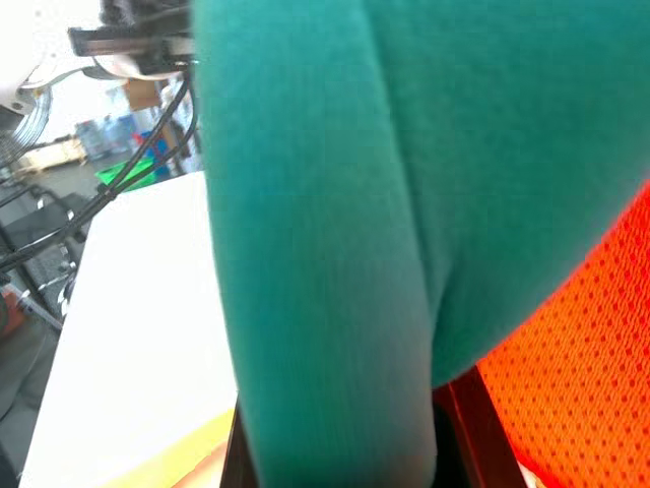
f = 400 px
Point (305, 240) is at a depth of 49 mm.
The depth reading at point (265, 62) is 50 mm.
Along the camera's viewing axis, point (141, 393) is 323 mm out.
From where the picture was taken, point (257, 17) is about 50 mm away.
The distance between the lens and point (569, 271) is 63 mm.
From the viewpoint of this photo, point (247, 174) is 51 mm away.
